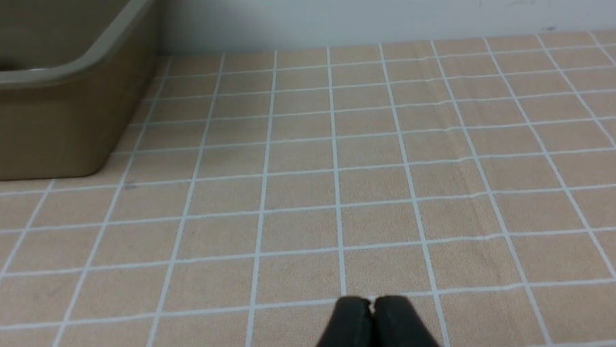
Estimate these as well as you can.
**Question:** Which is at a greater distance from the camera, the point at 93,333 or the point at 280,104?
**Answer:** The point at 280,104.

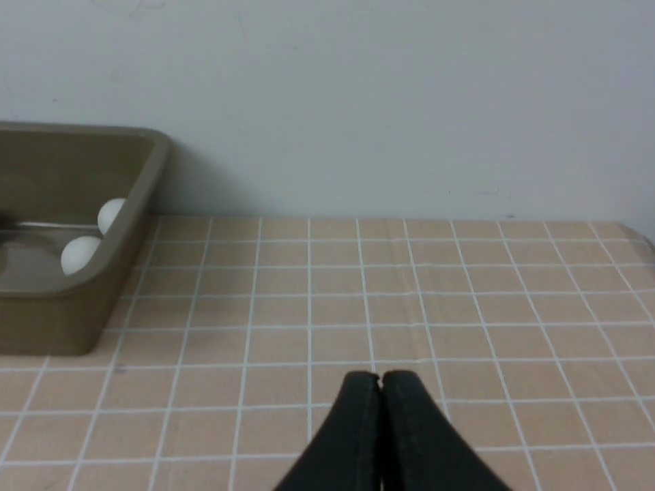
**Question:** Which is at a greater distance from the camera, the point at 164,427 or the point at 462,122?
**Answer:** The point at 462,122.

